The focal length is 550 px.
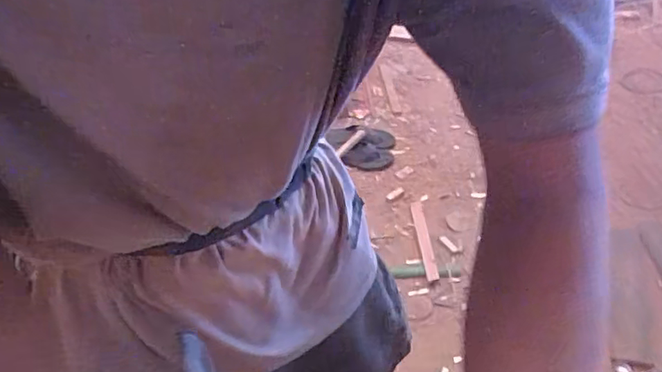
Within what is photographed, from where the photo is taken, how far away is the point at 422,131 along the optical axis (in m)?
2.164

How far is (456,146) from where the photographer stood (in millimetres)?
2074

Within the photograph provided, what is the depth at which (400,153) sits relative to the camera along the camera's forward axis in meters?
2.166

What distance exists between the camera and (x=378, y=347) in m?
0.750

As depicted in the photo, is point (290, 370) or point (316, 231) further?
point (290, 370)

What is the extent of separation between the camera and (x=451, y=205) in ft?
6.201

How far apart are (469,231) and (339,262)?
1248mm

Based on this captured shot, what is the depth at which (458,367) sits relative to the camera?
1.456 meters

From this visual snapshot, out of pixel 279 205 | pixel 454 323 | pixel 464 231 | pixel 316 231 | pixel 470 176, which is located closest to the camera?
pixel 279 205

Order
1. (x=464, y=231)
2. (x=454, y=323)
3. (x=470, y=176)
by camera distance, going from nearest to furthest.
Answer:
(x=454, y=323)
(x=464, y=231)
(x=470, y=176)

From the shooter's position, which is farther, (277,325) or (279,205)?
(277,325)

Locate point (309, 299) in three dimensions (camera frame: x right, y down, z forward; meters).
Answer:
(-0.021, 0.122, 0.590)

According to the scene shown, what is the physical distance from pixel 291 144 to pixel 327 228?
0.199 meters

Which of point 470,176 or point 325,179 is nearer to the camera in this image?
point 325,179

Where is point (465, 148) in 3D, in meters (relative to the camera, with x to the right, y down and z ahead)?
(0.511, -0.142, 2.059)

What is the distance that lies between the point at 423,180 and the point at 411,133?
0.260 metres

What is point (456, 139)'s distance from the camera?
207.8 centimetres

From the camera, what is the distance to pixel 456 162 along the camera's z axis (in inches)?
79.52

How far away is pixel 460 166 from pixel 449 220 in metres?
0.273

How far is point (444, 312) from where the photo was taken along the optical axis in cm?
154.6

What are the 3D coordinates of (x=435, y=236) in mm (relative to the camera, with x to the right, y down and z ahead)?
(350, 168, 1800)

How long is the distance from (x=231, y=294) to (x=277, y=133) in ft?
0.674

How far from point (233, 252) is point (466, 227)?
141.7cm
